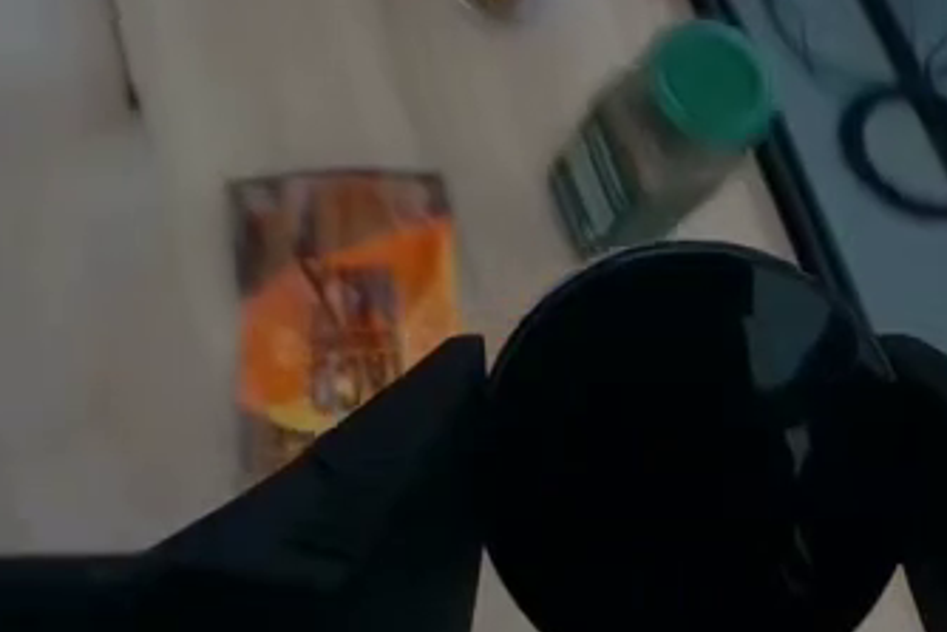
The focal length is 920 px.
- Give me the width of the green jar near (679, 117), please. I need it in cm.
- 4.9 cm
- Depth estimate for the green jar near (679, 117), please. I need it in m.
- 0.279 m
